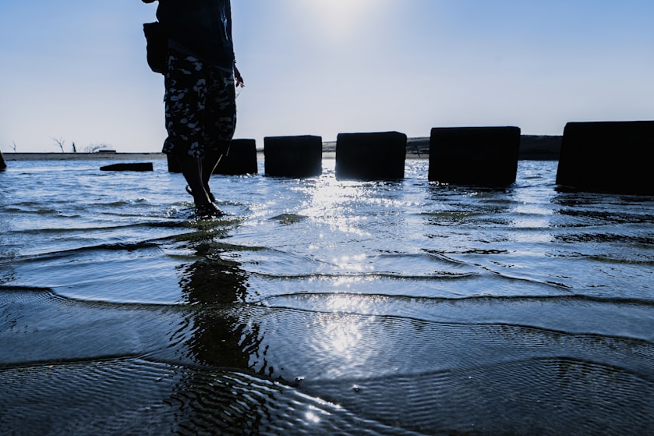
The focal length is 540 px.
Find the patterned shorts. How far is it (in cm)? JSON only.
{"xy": [198, 107], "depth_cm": 289.6}
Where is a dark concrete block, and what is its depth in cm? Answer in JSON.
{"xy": [621, 156], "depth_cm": 467.8}
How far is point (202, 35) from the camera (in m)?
2.811
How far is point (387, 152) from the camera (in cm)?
664.1
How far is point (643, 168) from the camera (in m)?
4.604
